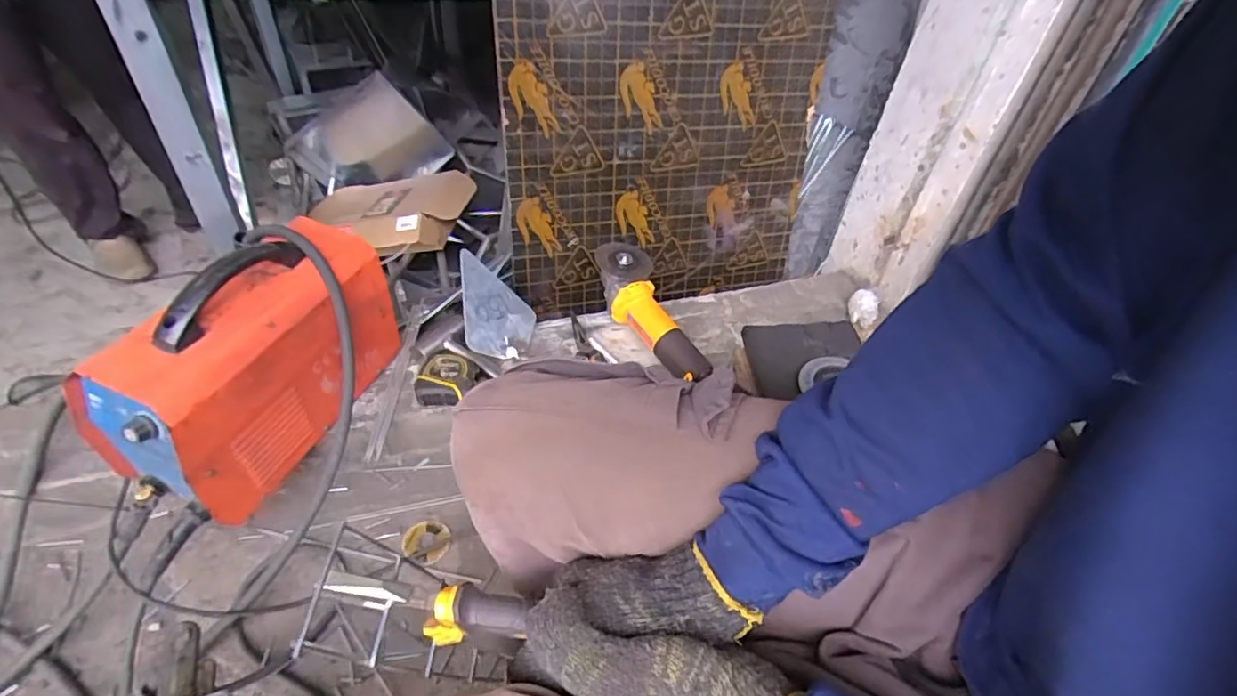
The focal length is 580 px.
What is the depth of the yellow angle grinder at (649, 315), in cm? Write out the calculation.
Endpoints: (609, 243), (688, 381)
Actual span ≈ 25.8 cm
Span in pixels = √((688 - 609)² + (381 - 243)²) = 159 px
Distance = focal length · actual span / span in pixels = 580 · 25.8 / 159 = 94.1 cm
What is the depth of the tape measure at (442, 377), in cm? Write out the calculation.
Endpoints: (413, 382), (478, 382)
Actual span ≈ 9.3 cm
Span in pixels = 478 - 413 = 65 px
Distance = focal length · actual span / span in pixels = 580 · 9.3 / 65 = 83.0 cm
